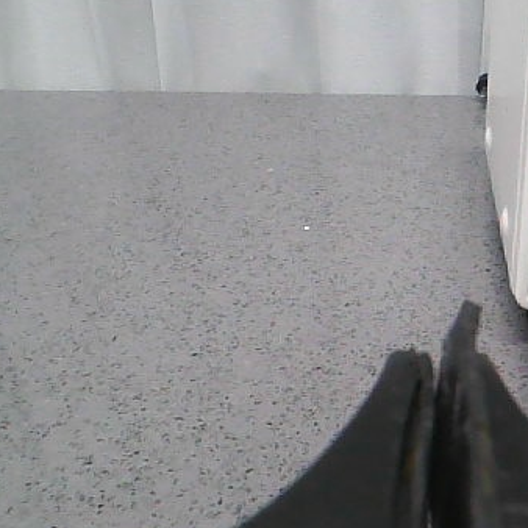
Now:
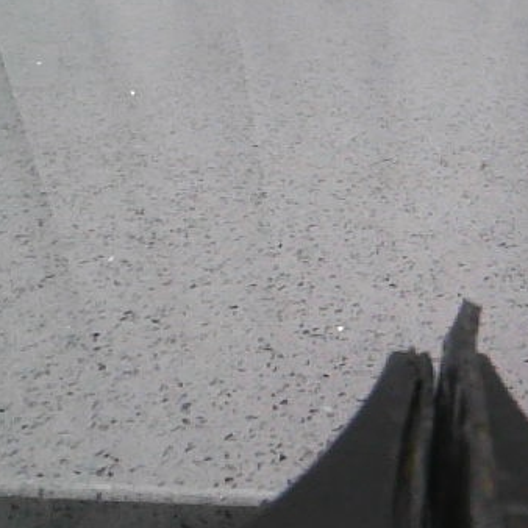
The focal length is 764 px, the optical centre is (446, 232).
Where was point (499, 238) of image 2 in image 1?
hidden
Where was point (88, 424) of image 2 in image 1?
out of view
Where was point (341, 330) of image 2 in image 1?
out of view
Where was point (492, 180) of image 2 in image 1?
hidden
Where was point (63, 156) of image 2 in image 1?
[8, 379]
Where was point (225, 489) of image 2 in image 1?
out of view
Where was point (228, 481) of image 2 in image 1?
out of view
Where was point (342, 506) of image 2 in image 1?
on the gripper
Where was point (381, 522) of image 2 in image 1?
on the gripper
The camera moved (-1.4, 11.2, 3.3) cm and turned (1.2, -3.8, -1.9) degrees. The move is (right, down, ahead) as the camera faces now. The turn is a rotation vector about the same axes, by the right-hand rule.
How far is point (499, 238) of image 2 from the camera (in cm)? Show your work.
Same point in image 1: hidden, so can't triangulate
Estimated depth ≈ 30.1 cm
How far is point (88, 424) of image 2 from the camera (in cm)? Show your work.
Same point in image 1: out of view, so can't triangulate
Estimated depth ≈ 20.9 cm
